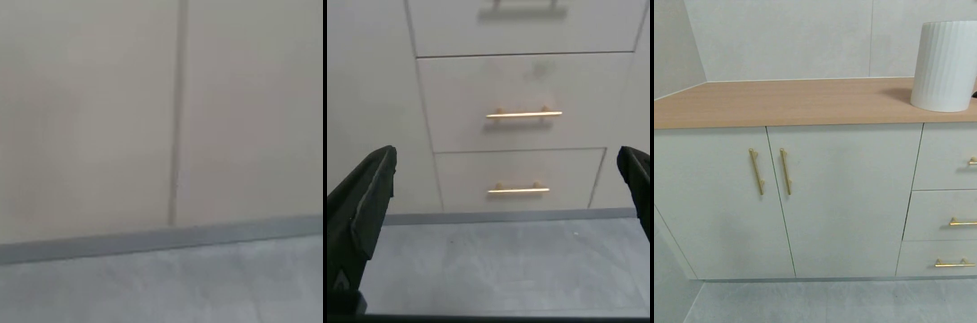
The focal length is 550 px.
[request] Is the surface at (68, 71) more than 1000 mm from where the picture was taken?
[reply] No
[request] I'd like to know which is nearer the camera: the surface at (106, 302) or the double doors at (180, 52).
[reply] The double doors at (180, 52)
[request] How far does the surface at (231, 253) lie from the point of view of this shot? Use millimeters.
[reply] 958 mm
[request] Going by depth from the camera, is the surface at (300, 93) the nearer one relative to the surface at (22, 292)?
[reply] Yes
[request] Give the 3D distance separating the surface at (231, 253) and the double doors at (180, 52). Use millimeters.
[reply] 428 mm
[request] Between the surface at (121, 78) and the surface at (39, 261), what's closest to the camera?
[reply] The surface at (121, 78)
